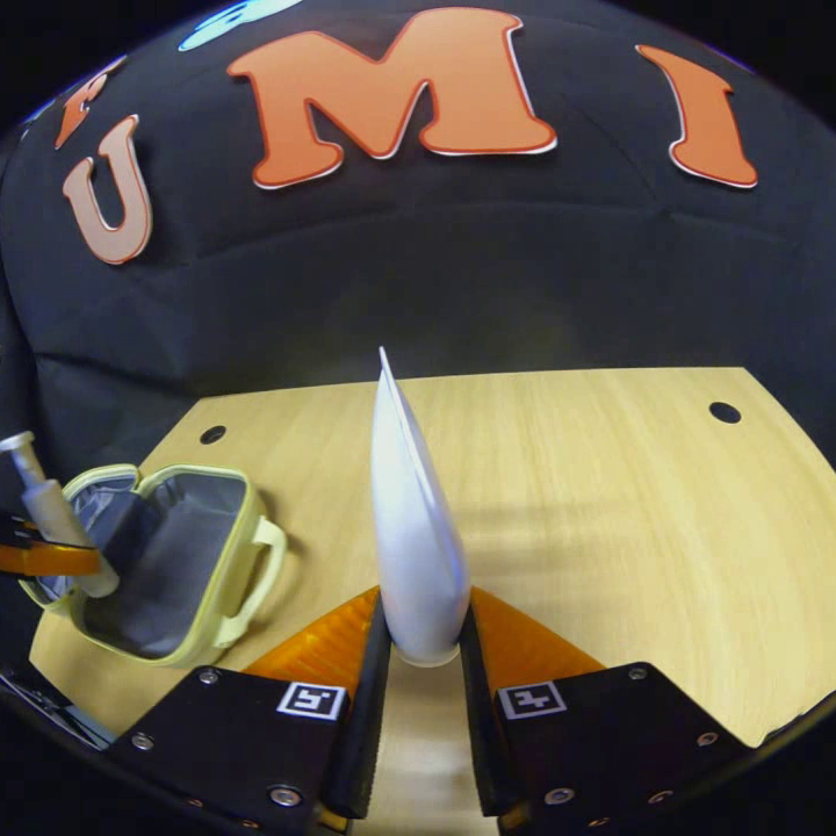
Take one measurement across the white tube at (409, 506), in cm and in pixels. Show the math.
Actual size ≈ 2.2 cm
Edge pixels: (372, 511), (446, 502)
Size in pixels = √((446 - 372)² + (511 - 502)²) = 75 px
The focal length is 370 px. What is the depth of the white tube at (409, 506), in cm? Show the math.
Depth = focal length · actual size / size in pixels = 370 · 2.2 / 75 = 10.9 cm
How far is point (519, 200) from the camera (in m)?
0.34
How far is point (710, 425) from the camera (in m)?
0.41
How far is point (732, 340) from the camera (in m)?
0.44
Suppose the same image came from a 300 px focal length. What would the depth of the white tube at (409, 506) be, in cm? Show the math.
Depth = focal length · actual size / size in pixels = 300 · 2.2 / 75 = 8.8 cm
